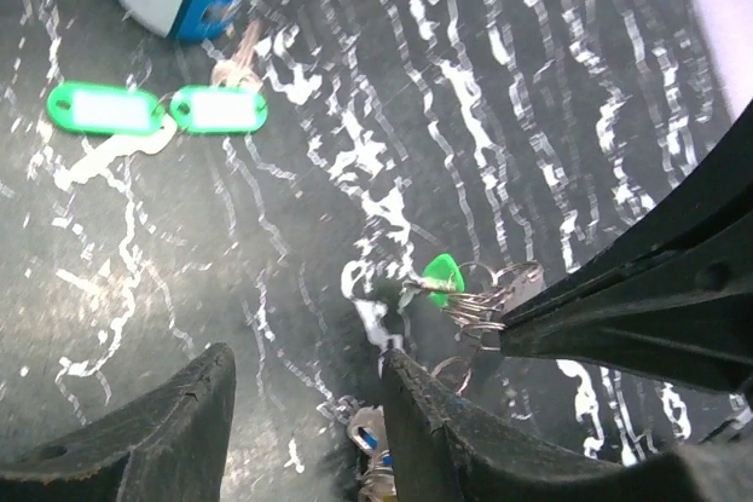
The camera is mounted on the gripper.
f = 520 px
[request] What is the longest dimension of the green tag at (212,109)? Tell me briefly.
[reply] End to end, the green tag at (212,109) spans about 1.9 in.
[request] the green tag at (212,109), width
Tell me briefly.
[reply] From the image, the width of the green tag at (212,109) is estimated at 0.9 in.
